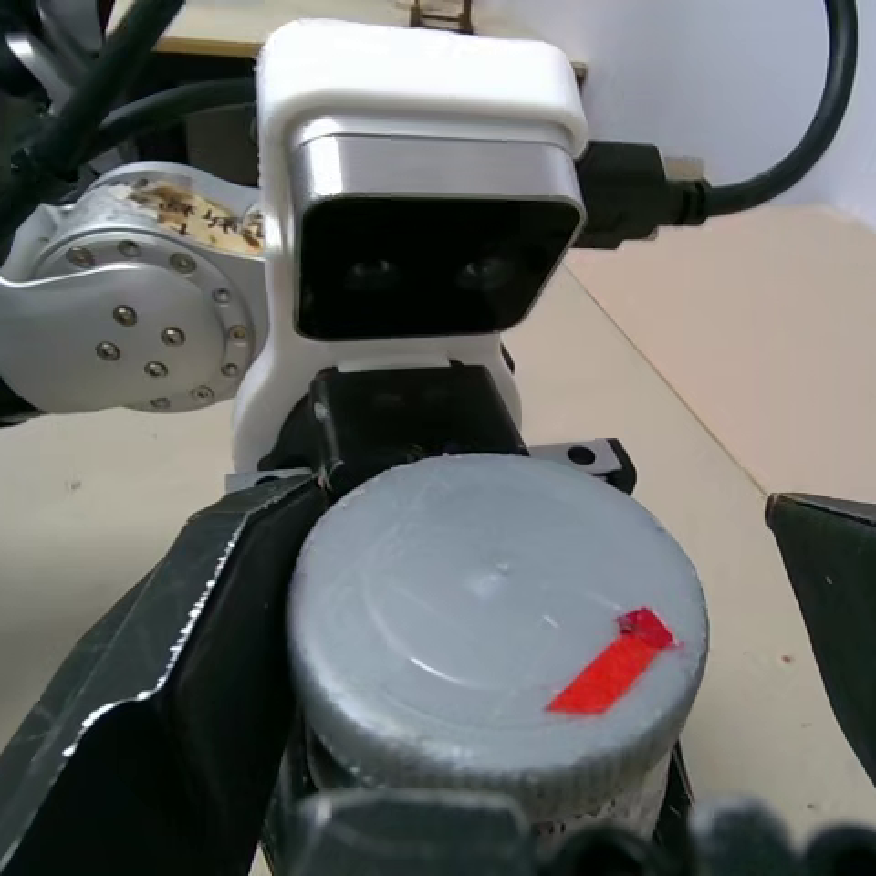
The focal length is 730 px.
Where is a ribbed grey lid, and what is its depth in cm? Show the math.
Location: (464, 583)
Edges: (293, 588), (702, 674)
Apparent size = sqrt((702 - 293)^2 + (674 - 588)^2) = 418 px
True size: about 4.4 cm
Depth = focal length * true size / apparent size = 730 * 4.4 / 418 = 7.7 cm
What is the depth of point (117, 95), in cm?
11.6
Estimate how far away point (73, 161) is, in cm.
13.0
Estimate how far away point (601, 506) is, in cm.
9.2
